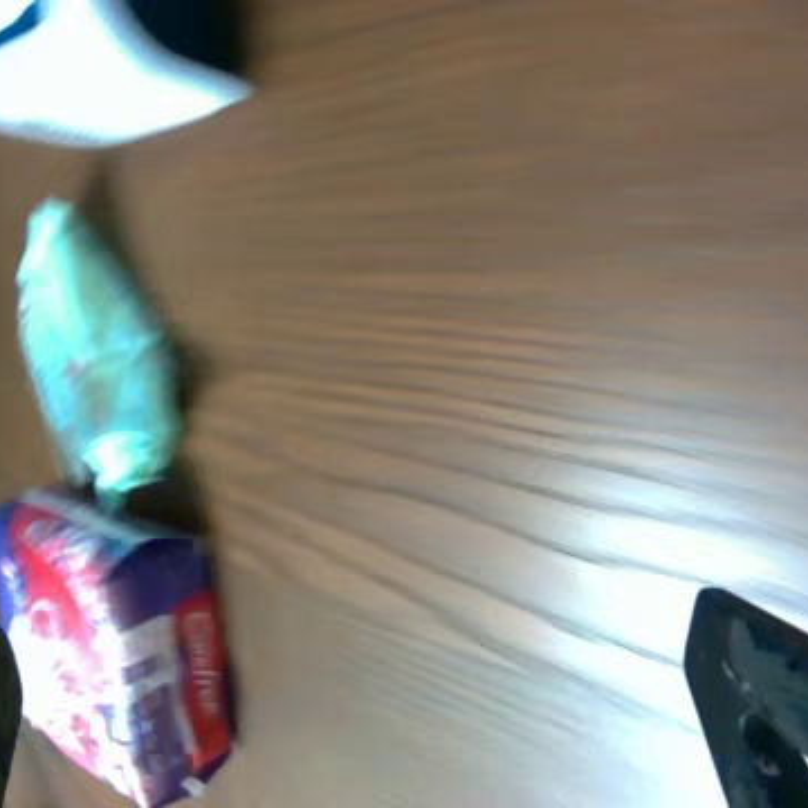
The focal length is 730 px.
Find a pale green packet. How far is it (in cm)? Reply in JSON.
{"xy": [95, 340], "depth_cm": 30.6}
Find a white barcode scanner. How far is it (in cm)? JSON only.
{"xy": [70, 70], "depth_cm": 21.9}
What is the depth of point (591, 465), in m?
0.199
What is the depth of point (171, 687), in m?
0.328
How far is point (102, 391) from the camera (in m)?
0.303
